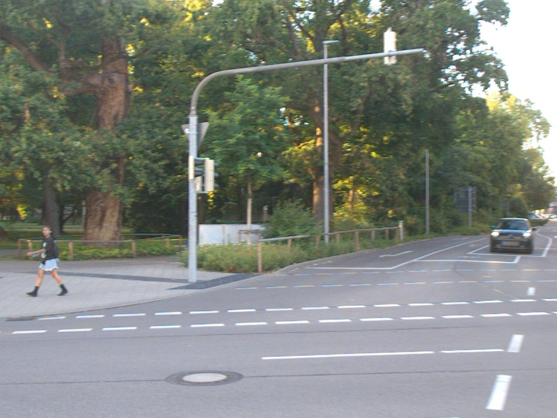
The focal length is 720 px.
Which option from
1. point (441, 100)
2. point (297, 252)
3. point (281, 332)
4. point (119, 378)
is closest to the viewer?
point (119, 378)

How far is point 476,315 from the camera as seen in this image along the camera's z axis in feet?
40.1

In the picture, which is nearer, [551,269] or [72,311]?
[72,311]

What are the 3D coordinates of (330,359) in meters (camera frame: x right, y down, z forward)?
(0.62, 1.69, 8.47)

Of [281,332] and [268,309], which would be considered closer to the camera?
[281,332]

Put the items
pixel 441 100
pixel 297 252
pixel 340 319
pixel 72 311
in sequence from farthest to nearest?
pixel 441 100, pixel 297 252, pixel 72 311, pixel 340 319

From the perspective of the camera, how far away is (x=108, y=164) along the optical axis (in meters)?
32.5

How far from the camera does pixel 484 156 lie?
2487 inches

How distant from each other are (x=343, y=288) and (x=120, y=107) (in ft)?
61.5

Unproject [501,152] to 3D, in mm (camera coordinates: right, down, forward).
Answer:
(20556, -4988, 65698)

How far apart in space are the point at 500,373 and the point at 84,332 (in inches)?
264

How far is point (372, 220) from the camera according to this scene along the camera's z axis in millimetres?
41765

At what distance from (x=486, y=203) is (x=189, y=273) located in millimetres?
53609

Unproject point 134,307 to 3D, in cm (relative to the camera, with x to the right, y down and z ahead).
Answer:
(-293, 190, 1471)

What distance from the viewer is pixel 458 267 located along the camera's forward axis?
22.6 m

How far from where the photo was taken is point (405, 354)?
8725 mm

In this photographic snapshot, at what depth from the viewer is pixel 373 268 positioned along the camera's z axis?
22779 millimetres

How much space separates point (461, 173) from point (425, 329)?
46820mm

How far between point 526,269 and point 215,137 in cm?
1101

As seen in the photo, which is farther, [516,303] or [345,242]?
[345,242]

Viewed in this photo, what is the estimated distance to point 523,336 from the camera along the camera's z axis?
989 cm

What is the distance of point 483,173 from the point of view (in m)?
63.1

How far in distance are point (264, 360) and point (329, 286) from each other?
30.3 feet
